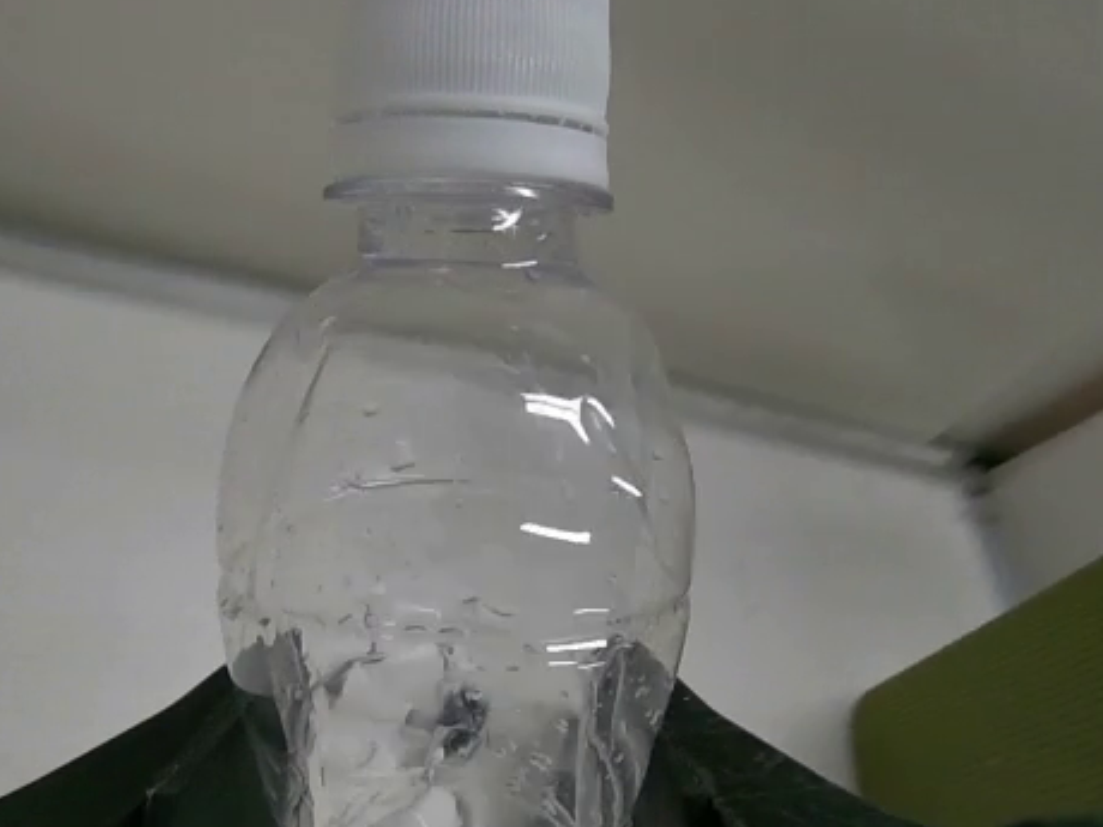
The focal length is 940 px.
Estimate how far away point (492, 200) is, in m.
0.098
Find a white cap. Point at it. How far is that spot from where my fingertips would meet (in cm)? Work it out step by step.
Where the fingertips would meet: at (451, 653), depth ≈ 14.9 cm
White cap: at (478, 58), depth ≈ 9.3 cm
Forward = object depth − fingertip depth = 9.3 − 14.9 = -5.6 cm
Right of the fingertips ≈ 0.5 cm
Down from the fingertips ≈ -6.5 cm
Distance = √(forward² + right² + down²) = √((-5.6)² + 0.5² + (-6.5)²) = 8.6 cm
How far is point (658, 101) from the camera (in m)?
0.520
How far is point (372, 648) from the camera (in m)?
0.093
